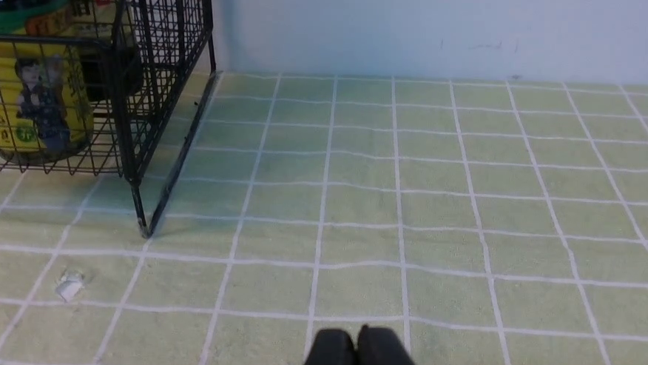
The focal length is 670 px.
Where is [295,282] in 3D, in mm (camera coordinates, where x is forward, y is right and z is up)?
(364, -16, -55)

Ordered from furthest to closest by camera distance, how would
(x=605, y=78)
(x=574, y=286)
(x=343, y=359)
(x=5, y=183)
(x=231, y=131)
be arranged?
(x=605, y=78), (x=231, y=131), (x=5, y=183), (x=574, y=286), (x=343, y=359)

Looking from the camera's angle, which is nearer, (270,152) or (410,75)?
(270,152)

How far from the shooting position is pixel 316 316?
342 millimetres

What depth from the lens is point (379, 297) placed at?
0.35 metres

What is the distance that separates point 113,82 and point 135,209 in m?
0.11

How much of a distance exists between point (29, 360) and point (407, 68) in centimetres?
39.2

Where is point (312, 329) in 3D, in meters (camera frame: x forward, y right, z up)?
(0.334, -0.006, -0.074)

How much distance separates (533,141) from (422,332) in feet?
0.73

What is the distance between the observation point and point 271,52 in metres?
0.58

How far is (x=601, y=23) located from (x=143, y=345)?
449mm

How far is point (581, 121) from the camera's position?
528 mm

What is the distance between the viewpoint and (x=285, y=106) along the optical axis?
53.7 centimetres

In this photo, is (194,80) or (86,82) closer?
(86,82)

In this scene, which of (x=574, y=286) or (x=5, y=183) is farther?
(x=5, y=183)

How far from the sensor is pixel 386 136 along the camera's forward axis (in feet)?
1.64

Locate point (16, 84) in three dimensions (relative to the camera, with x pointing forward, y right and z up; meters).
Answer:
(0.357, -0.161, 0.051)

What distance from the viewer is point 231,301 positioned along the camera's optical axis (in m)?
0.35

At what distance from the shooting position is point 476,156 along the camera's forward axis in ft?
1.57

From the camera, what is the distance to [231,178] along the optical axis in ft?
1.47

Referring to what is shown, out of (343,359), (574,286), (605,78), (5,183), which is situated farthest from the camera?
(605,78)

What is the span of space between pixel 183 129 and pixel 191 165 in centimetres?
5.1

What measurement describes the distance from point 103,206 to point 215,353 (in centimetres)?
14.6
